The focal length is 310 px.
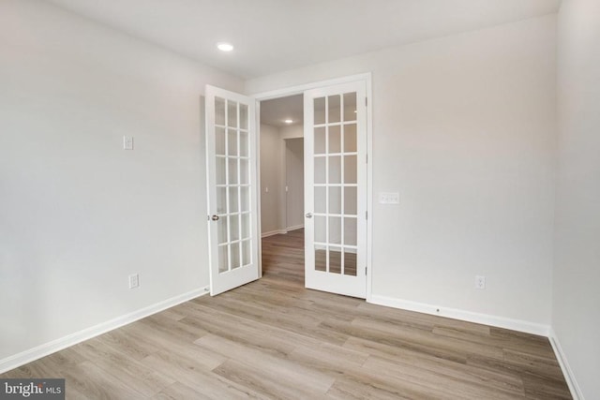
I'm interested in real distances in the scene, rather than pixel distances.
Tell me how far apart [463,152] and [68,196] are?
3338 mm

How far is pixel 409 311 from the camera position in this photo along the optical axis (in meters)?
3.09

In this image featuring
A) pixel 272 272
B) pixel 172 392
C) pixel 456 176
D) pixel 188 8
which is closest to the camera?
pixel 172 392

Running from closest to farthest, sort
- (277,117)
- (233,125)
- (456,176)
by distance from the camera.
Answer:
(456,176), (233,125), (277,117)

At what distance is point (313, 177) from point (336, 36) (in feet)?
4.89

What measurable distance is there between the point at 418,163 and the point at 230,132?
2174 millimetres

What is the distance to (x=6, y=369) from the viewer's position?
2117 mm

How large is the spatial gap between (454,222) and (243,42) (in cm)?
263

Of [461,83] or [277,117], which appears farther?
[277,117]

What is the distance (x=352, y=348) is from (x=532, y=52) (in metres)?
2.77

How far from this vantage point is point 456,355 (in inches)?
90.1

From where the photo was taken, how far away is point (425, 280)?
120 inches

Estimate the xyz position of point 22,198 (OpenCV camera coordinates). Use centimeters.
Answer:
(-195, -1, 219)

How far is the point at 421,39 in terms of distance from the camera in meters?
2.94

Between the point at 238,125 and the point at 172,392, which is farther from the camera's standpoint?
the point at 238,125

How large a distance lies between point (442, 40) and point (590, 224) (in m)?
2.02

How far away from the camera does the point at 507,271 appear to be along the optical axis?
268 centimetres

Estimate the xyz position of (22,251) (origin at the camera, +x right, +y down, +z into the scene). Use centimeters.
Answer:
(-196, 36, 220)

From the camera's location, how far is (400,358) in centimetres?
226

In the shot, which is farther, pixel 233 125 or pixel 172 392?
pixel 233 125

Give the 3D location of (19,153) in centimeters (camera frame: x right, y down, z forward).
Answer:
(-195, -33, 216)

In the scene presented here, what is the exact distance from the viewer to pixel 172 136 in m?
3.23

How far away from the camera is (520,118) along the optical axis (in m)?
2.59
